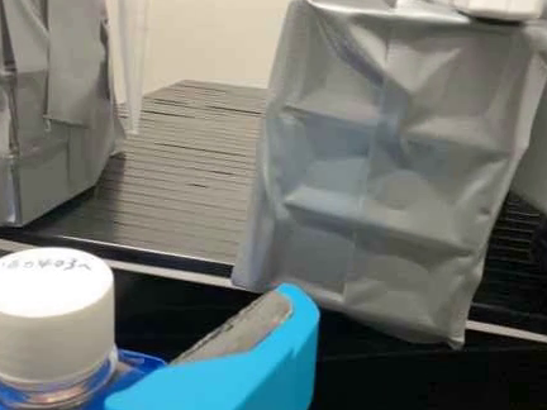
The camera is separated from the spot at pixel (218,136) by 0.467 m.
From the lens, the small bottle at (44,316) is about 0.152 m away.
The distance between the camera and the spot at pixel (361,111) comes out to 0.188 m.
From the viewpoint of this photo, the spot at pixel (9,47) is 0.236 m away.
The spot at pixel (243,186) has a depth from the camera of 0.351 m.
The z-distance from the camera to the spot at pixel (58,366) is 0.160 m.
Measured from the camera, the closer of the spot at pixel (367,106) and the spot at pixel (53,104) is the spot at pixel (367,106).
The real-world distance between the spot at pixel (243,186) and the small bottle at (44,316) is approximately 0.208 m.
